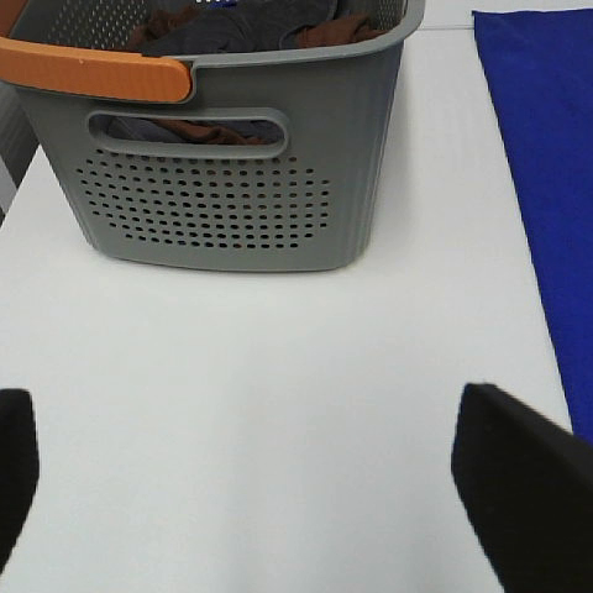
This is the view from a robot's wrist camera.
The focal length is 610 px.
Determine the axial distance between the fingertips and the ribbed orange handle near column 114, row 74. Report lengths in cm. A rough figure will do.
25
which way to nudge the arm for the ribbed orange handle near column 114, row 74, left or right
left
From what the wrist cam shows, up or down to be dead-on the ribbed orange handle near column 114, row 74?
up
